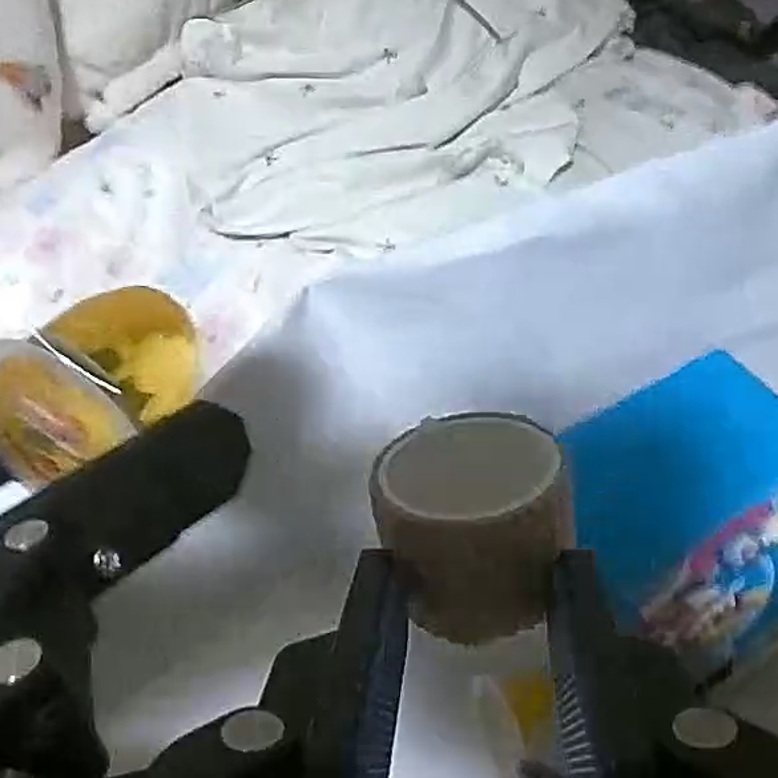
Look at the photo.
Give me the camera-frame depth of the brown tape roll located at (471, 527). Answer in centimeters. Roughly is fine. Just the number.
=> 12
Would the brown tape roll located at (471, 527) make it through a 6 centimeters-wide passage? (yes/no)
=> yes
